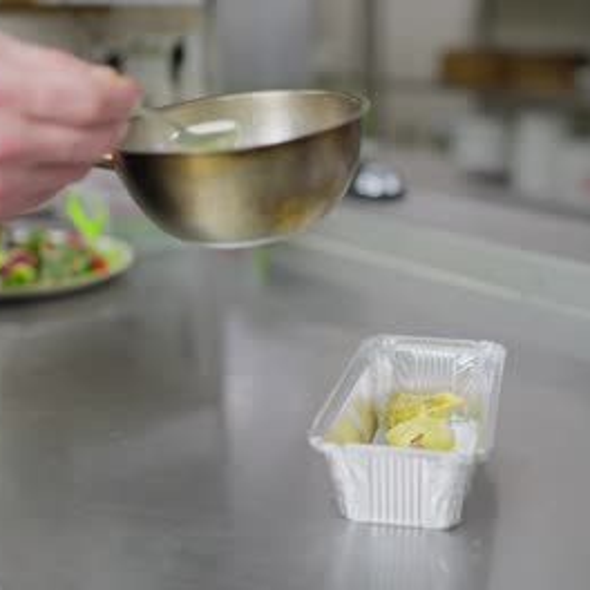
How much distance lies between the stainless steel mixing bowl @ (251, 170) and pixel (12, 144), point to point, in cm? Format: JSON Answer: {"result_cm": 17}
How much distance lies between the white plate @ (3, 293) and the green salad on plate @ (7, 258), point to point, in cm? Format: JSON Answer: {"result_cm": 6}
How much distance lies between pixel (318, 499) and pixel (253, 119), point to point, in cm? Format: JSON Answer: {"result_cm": 29}
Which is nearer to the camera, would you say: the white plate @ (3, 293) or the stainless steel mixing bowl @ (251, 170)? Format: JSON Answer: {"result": "stainless steel mixing bowl"}
